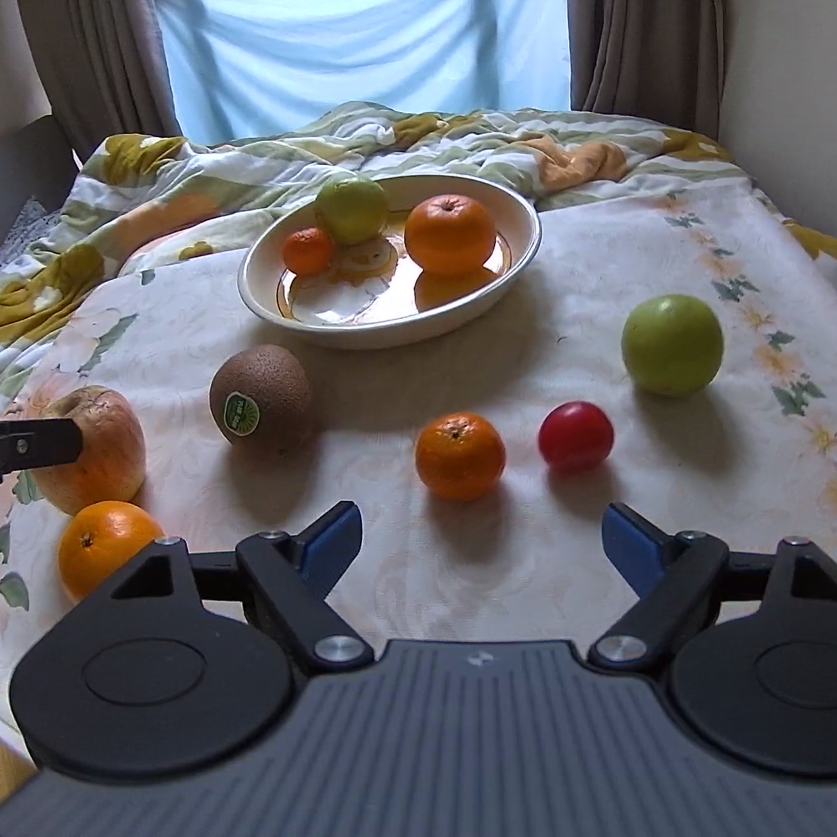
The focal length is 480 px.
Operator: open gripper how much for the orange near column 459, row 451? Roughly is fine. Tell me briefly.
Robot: That'd be about 4 centimeters.
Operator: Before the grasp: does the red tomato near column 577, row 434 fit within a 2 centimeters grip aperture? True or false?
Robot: False
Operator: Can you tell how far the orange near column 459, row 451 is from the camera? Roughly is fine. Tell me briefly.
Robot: Close to 19 centimeters.
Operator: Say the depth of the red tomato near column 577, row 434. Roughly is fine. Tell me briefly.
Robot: Close to 19 centimeters.
